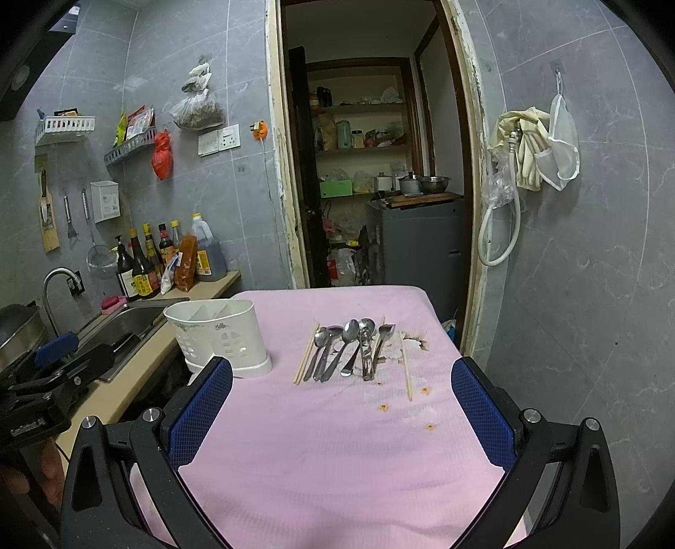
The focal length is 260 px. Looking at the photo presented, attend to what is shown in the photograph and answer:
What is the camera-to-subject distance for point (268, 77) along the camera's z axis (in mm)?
661

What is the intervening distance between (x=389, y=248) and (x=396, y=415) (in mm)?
1028

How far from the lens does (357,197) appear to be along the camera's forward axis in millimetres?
2052

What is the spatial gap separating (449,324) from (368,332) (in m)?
0.954

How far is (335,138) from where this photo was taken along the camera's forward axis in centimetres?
186.9

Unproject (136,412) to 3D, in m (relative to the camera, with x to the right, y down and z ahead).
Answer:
(-0.413, 0.259, 0.357)

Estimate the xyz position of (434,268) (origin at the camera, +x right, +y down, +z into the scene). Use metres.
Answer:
(0.506, -0.088, 1.319)

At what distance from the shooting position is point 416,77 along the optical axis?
4.923 ft

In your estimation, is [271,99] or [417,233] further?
[417,233]

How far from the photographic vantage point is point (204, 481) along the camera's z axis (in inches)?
8.55

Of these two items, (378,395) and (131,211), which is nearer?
(378,395)

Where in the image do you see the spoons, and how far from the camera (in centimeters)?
(347, 338), 50.1 centimeters

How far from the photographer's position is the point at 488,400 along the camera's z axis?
72 millimetres

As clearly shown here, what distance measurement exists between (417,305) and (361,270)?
138.5cm

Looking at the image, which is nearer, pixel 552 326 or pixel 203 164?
pixel 552 326

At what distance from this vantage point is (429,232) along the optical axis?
1237 mm

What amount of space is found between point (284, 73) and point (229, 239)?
67.4 centimetres

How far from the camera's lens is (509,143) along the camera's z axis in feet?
1.910
